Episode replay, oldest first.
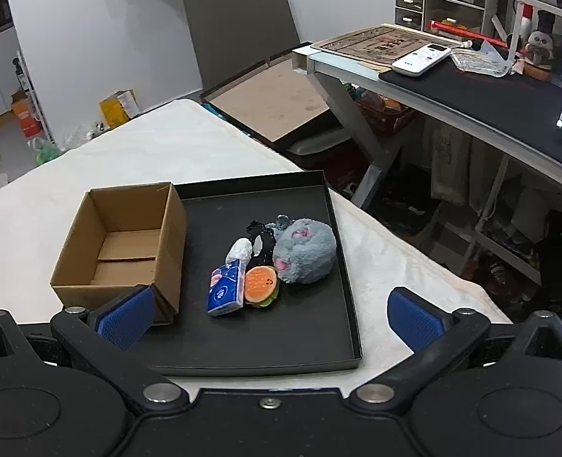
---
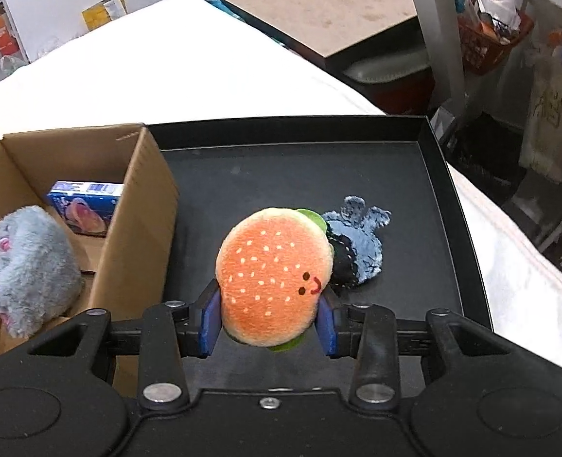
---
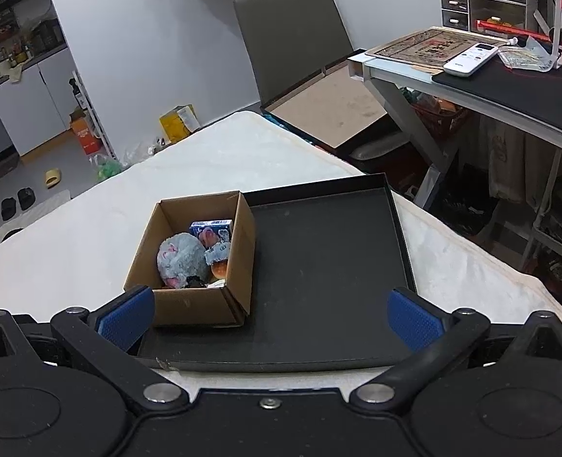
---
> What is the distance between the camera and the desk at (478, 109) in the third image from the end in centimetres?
I'd say 38.1 centimeters.
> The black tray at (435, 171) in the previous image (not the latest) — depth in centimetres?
Estimated at 30.1 centimeters.
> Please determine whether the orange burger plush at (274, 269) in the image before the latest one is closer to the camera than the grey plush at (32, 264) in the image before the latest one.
yes
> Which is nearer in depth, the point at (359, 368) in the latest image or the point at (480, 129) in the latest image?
I'd say the point at (359, 368) in the latest image.
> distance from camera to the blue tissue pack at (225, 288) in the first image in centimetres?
Roughly 45.1 centimeters from the viewpoint.
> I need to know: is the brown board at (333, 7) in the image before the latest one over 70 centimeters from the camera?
no
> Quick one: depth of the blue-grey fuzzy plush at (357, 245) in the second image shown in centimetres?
It's about 25.7 centimeters away.
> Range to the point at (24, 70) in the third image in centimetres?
Its depth is about 200.9 centimeters.
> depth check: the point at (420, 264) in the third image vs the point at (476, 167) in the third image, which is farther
My answer is the point at (476, 167) in the third image.
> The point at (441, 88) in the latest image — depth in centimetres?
Its depth is about 44.7 centimeters.
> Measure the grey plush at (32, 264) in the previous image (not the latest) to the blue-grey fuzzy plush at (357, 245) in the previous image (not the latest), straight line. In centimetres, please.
They're about 22.8 centimeters apart.
